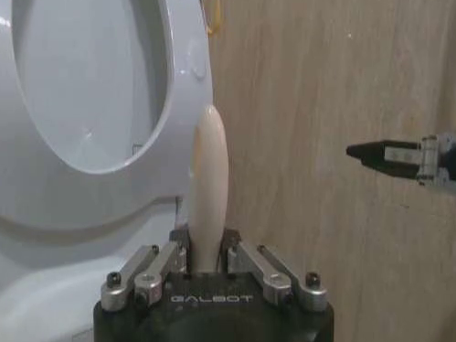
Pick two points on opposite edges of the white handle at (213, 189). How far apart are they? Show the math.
True size ≈ 2.2 cm
Edges: (190, 188), (228, 190)
Size in pixels = √((228 − 190)² + (190 − 188)²) = 38 px
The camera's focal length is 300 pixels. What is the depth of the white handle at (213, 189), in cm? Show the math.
Depth = focal length × true size / size in pixels = 300 × 2.2 / 38 = 17.4 cm
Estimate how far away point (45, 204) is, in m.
0.332
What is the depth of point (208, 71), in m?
0.469
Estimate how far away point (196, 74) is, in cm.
44.5
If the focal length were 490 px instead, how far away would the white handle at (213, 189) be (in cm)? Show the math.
Depth = focal length × true size / size in pixels = 490 × 2.2 / 38 = 28.4 cm
